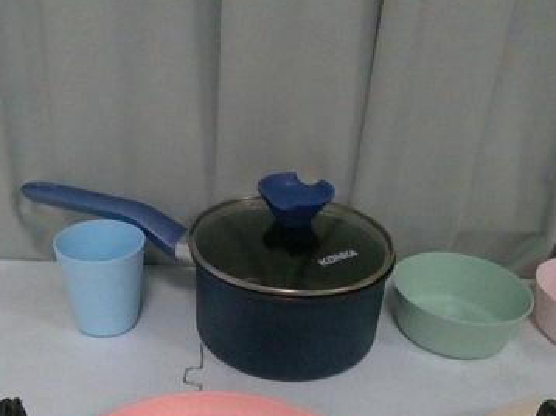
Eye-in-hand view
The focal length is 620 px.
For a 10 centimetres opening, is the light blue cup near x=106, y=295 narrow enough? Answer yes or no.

yes

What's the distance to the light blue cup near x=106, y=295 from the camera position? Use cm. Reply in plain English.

The distance between the lens and the light blue cup near x=106, y=295 is 52.0 centimetres.

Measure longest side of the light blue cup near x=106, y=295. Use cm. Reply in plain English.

At full length, the light blue cup near x=106, y=295 measures close to 10.4 centimetres.

